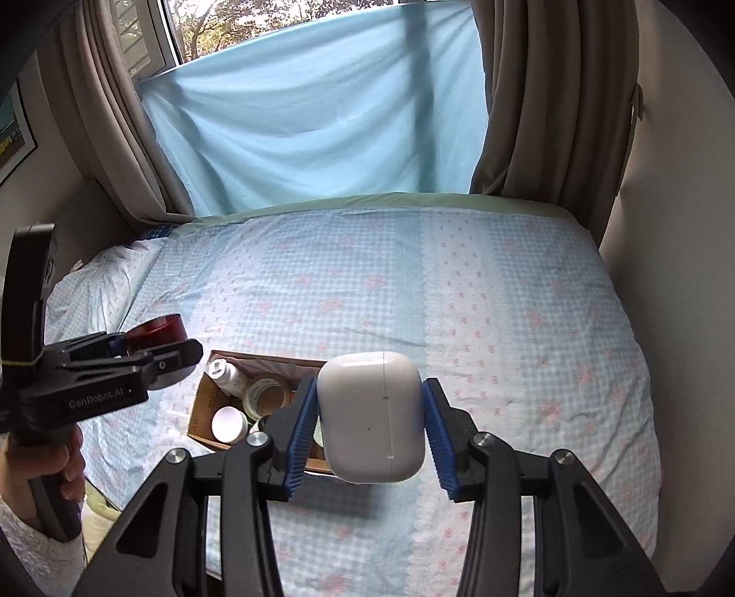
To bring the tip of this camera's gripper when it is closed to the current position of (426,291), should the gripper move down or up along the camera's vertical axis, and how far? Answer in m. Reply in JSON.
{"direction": "up", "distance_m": 0.085}

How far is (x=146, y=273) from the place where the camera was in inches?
32.20

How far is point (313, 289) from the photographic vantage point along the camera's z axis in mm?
643

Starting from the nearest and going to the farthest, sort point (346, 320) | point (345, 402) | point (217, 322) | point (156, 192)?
point (345, 402) < point (346, 320) < point (217, 322) < point (156, 192)

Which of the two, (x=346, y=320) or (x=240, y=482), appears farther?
(x=346, y=320)

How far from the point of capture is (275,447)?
2.82 inches

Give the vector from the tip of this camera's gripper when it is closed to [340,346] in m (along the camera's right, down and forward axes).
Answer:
(-0.056, 0.026, 0.422)

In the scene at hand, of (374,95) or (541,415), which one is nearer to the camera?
(541,415)

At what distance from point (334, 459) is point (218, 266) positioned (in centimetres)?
80.6

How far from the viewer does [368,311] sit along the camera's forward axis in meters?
0.585

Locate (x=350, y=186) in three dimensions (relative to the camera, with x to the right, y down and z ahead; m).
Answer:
(-0.071, -0.502, 1.030)

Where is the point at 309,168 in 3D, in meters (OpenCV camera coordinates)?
(-0.227, -0.565, 0.977)

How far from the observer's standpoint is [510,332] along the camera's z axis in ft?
1.663

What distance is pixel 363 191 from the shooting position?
41.07 inches

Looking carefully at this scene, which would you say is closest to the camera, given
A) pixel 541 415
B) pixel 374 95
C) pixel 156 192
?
pixel 541 415

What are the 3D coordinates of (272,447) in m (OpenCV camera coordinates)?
(-0.028, 0.038, 0.072)

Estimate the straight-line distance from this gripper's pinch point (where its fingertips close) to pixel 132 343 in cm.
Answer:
18.8

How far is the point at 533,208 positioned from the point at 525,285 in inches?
12.87

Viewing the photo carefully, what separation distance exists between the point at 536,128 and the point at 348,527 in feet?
3.208

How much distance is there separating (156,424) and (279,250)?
56.6 centimetres

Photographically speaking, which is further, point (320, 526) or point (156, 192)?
point (156, 192)

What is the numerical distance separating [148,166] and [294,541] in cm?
129.4

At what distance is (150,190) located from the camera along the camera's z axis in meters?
0.785

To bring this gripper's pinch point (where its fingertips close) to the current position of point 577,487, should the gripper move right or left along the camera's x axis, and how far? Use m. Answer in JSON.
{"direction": "right", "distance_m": 0.053}

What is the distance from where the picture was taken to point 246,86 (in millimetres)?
683

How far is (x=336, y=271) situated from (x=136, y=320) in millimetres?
703

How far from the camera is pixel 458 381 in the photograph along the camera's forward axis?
0.475 metres
